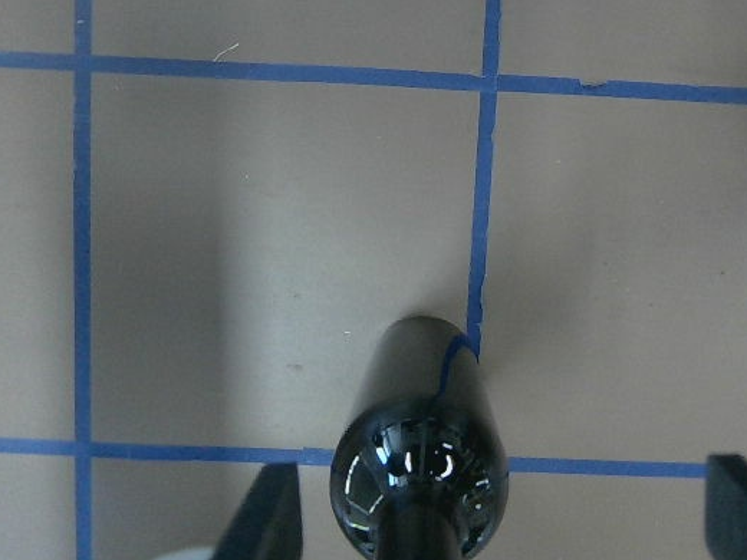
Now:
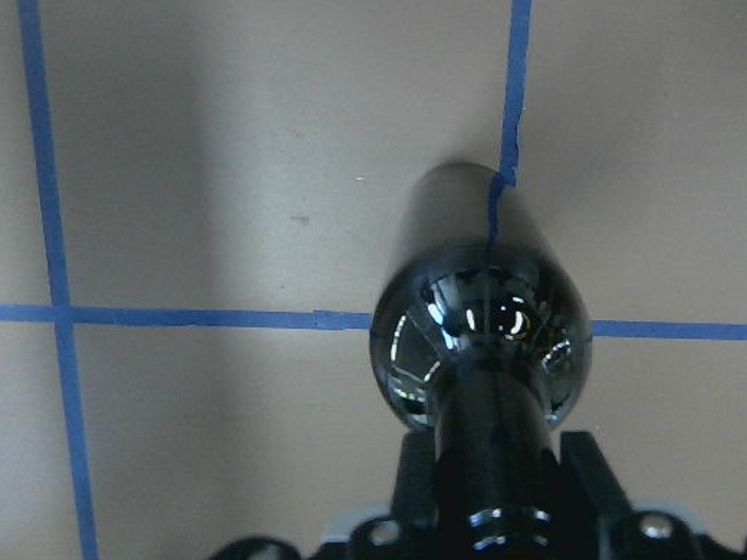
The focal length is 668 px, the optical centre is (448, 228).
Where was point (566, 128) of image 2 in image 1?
[522, 291]
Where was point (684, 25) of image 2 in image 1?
[616, 209]
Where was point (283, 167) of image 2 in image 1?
[283, 322]
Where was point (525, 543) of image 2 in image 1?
moved
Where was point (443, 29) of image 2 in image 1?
[418, 211]
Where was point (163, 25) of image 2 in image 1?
[190, 207]
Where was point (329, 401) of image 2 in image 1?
[314, 532]
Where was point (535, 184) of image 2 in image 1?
[496, 338]
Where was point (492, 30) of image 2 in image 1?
[458, 213]
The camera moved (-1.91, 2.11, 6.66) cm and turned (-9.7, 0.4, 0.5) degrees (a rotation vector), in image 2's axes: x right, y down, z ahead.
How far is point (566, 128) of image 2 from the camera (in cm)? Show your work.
Match in image 1: (522, 291)
Lens distortion: small
With the camera's turn undone = (522, 291) rotated by (9.7, -0.4, -0.5) degrees = (517, 177)
Disparity in x = 517 - 566 = -49 px
Pixels from centre = 517 - 448 = 69 px
Depth = (focal length × move right - pixels from centre × move ahead) / disparity = (668 × (-1.91) - 69 × 6.66) / (-49) = (-1275.88 - 459.54) / (-49) = -1735.42 / (-49) = 35.4 cm
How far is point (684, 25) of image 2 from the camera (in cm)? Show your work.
Match in image 1: (616, 209)
Lens distortion: small
With the camera's turn undone = (616, 209) rotated by (9.7, -0.4, -0.5) degrees = (614, 93)
Disparity in x = 614 - 684 = -70 px
Pixels from centre = 614 - 448 = 166 px
Depth = (focal length × move right - pixels from centre × move ahead) / disparity = (668 × (-1.91) - 166 × 6.66) / (-70) = (-1275.88 - 1105.56) / (-70) = -2381.44 / (-70) = 34.0 cm
